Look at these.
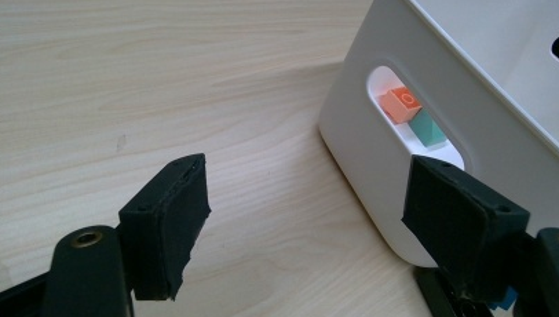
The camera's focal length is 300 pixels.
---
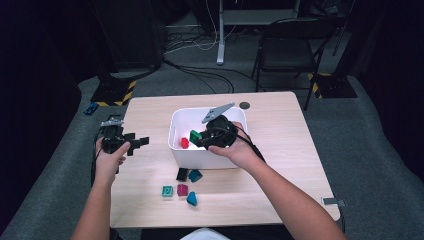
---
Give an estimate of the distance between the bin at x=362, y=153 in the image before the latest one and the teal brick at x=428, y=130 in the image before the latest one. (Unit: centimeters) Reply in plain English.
The Euclidean distance from the bin at x=362, y=153 in the image before the latest one to the teal brick at x=428, y=130 in the image before the latest one measures 11.6 cm.

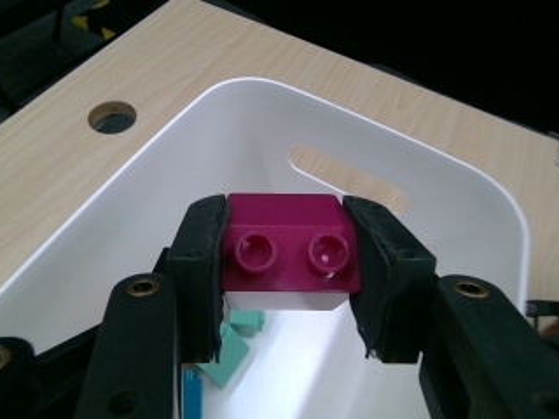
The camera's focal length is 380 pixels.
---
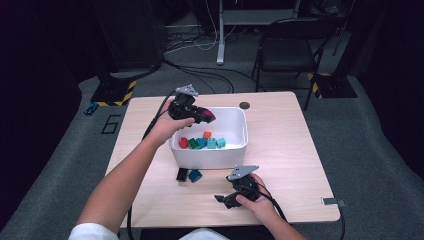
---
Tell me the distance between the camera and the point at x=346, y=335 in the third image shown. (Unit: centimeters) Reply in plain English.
The picture puts the point at x=346, y=335 in the third image shown at a depth of 29.2 cm.

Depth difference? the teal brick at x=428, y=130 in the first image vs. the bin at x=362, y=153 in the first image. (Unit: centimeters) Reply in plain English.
The depth gap between the bin at x=362, y=153 in the first image and the farther teal brick at x=428, y=130 in the first image is 7.2 cm.

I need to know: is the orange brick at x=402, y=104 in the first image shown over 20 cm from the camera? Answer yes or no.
yes

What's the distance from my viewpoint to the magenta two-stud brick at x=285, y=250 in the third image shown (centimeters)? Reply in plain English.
From the look of it, the magenta two-stud brick at x=285, y=250 in the third image shown is 9.0 cm from the camera.

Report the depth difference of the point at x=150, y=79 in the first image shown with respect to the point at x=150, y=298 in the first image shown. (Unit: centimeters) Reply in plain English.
The depth gap between the point at x=150, y=298 in the first image shown and the farther point at x=150, y=79 in the first image shown is 20.4 cm.

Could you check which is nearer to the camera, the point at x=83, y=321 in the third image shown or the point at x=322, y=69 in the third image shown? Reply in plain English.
Depth-wise, of the point at x=83, y=321 in the third image shown and the point at x=322, y=69 in the third image shown, the nearer is the point at x=83, y=321 in the third image shown.

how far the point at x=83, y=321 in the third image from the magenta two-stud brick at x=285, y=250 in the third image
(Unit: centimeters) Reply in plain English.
distance from the point at x=83, y=321 in the third image to the magenta two-stud brick at x=285, y=250 in the third image is roughly 15.6 cm

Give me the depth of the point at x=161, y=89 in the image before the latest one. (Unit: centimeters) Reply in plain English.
Relative to the camera, the point at x=161, y=89 in the image before the latest one sits at a depth of 41.7 cm.

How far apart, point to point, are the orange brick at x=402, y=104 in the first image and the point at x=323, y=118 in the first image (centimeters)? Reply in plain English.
As the crow flies, the orange brick at x=402, y=104 in the first image to the point at x=323, y=118 in the first image is 9.6 cm.

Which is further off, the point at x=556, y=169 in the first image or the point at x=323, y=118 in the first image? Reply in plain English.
Looking at the point at x=556, y=169 in the first image and the point at x=323, y=118 in the first image, the one further back is the point at x=323, y=118 in the first image.

